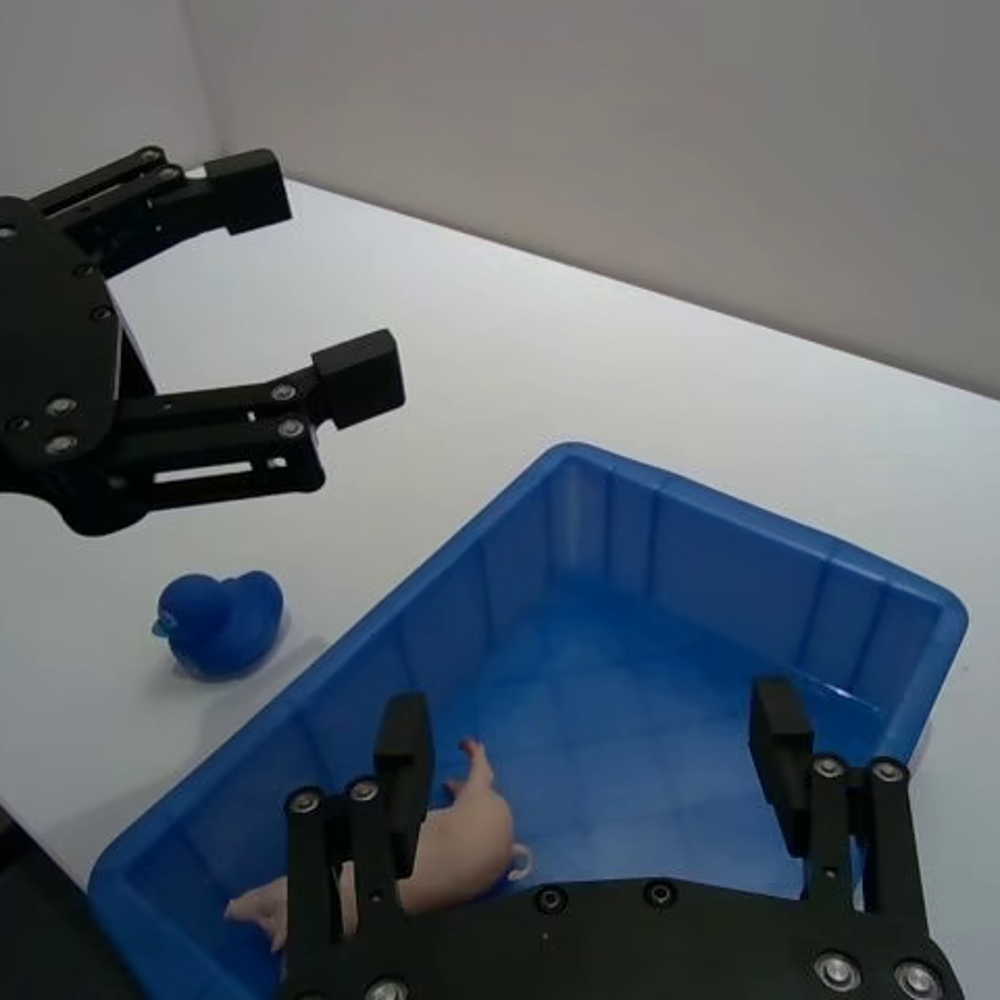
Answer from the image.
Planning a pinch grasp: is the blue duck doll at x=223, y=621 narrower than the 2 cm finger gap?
nope
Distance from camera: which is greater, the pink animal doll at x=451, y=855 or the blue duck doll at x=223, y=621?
blue duck doll
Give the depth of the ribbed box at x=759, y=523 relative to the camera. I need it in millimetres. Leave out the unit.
321
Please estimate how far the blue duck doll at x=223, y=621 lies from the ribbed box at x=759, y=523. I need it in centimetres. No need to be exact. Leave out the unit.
22
